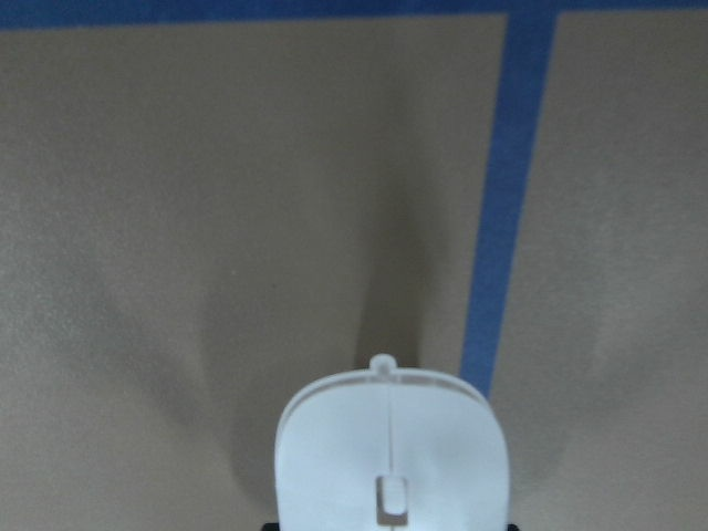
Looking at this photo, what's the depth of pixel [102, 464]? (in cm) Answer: 17.0 centimetres from the camera.
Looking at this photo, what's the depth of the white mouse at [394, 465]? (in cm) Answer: 12.5 centimetres from the camera.
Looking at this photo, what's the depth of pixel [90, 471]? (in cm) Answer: 17.2 centimetres from the camera.
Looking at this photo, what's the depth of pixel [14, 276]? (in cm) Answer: 13.1 centimetres from the camera.
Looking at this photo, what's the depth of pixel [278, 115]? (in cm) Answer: 11.2 centimetres from the camera.
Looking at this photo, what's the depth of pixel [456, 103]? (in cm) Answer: 11.1 centimetres from the camera.
